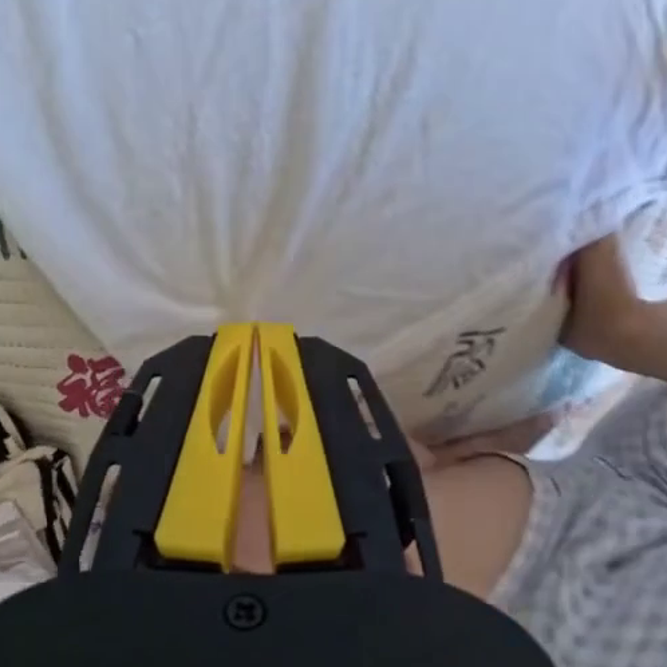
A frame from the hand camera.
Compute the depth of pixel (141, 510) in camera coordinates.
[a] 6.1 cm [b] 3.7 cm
a
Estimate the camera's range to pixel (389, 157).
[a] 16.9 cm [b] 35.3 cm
a
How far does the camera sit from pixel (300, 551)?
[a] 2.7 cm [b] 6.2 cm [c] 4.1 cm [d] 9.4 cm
b
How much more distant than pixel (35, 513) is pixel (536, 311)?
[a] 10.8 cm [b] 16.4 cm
b
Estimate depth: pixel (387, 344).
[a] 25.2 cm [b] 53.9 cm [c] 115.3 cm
a
